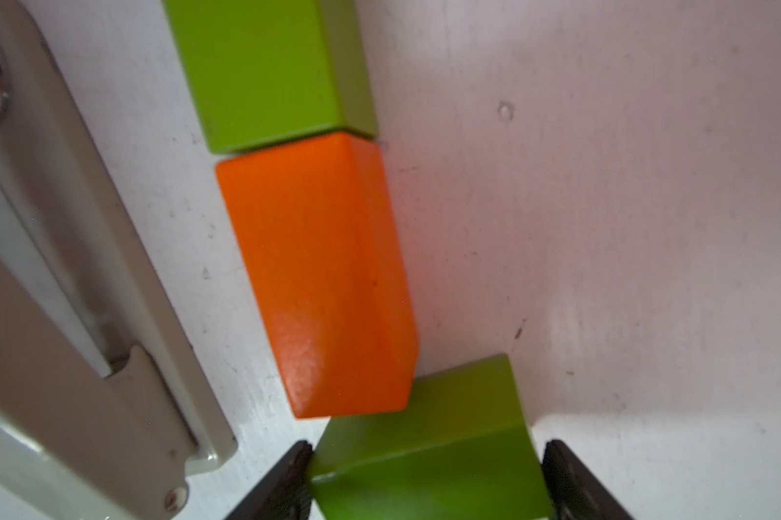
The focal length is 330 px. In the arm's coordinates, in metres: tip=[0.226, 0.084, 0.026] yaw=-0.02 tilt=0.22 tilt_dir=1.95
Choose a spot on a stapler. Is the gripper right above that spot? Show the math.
Stapler: at (82, 385)
Where the gripper would land: (436, 458)
Error right in the picture ≈ -0.094 m
Error up in the picture ≈ 0.024 m
Picture right, in the arm's axes = (cos(yaw), sin(yaw)) = (cos(-0.02), sin(-0.02)) = (1.000, -0.020)
Picture up, in the arm's axes = (-sin(yaw), cos(yaw)) = (0.020, 1.000)
Move = error right * picture right + error up * picture up = -0.094 * (1.000, -0.020) + 0.024 * (0.020, 1.000) = (-0.094, 0.026) m
Target = tip + move = (0.226, 0.084) + (-0.094, 0.026) = (0.132, 0.110) m
Distance to move = sqrt((-0.094)^2 + 0.026^2) = 0.098 m
Lined up (within 0.02 m)? 0.098 >= 0.02, so no
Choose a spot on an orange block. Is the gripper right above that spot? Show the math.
Orange block: at (325, 283)
Where the gripper would land: (436, 458)
Error right in the picture ≈ -0.023 m
Error up in the picture ≈ 0.054 m
Picture right, in the arm's axes = (cos(yaw), sin(yaw)) = (cos(-0.02), sin(-0.02)) = (1.000, -0.020)
Picture up, in the arm's axes = (-sin(yaw), cos(yaw)) = (0.020, 1.000)
Move = error right * picture right + error up * picture up = -0.023 * (1.000, -0.020) + 0.054 * (0.020, 1.000) = (-0.022, 0.054) m
Target = tip + move = (0.226, 0.084) + (-0.022, 0.054) = (0.204, 0.138) m
Distance to move = sqrt((-0.022)^2 + 0.054^2) = 0.058 m
Lined up (within 0.02 m)? 0.058 >= 0.02, so no
